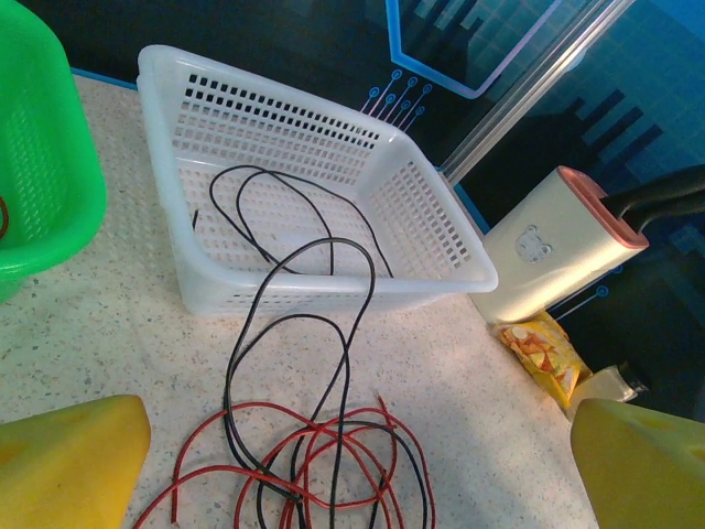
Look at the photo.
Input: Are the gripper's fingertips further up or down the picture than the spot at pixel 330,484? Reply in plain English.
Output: The gripper's fingertips are further up in the picture.
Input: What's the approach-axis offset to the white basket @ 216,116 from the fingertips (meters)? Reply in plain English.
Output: The gripper's remaining advance to be level with the white basket @ 216,116 is 0.391 meters.
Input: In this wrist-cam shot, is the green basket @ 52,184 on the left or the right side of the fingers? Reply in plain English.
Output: Aligning the TCP with the green basket @ 52,184 requires a shift to the left.
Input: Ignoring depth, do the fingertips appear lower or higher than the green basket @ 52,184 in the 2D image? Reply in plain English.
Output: The fingertips are lower in the 2D image.
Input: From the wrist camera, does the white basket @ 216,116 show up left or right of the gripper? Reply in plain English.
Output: In the photo, the white basket @ 216,116 is found to the left of the gripper.
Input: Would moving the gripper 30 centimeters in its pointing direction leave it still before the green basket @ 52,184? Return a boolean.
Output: false
